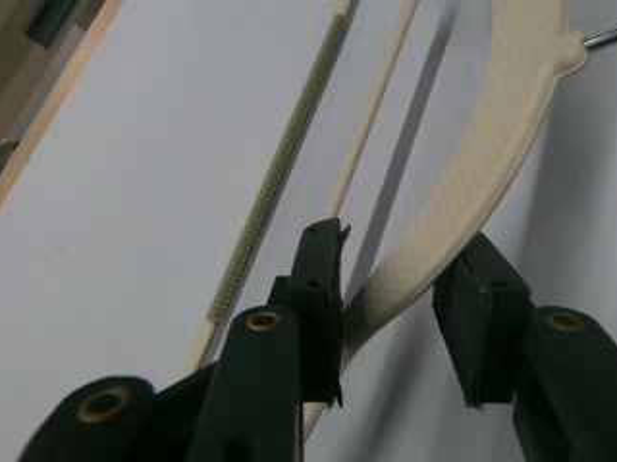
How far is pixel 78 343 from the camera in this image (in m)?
0.210

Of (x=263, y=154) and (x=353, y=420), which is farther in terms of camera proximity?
(x=263, y=154)

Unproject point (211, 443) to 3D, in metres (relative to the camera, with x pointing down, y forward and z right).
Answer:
(0.024, 0.049, -0.011)

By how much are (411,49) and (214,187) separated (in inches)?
4.24

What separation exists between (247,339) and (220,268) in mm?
116

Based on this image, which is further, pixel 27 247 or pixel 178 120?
pixel 27 247

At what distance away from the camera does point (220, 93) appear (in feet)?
0.752

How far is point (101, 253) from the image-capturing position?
0.749ft

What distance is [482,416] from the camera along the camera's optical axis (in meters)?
0.109

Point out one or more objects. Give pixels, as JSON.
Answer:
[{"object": "hanger", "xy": [477, 183]}]

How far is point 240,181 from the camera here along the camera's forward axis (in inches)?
7.66

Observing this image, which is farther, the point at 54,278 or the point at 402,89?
the point at 54,278

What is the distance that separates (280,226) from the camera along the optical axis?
172mm

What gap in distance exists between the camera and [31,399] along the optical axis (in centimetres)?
21.1

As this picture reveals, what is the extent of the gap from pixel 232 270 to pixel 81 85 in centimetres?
23.2

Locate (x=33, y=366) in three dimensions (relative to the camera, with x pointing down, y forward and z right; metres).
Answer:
(0.068, 0.220, -0.136)

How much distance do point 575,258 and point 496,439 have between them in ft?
0.177

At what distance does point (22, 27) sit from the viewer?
118.7 centimetres
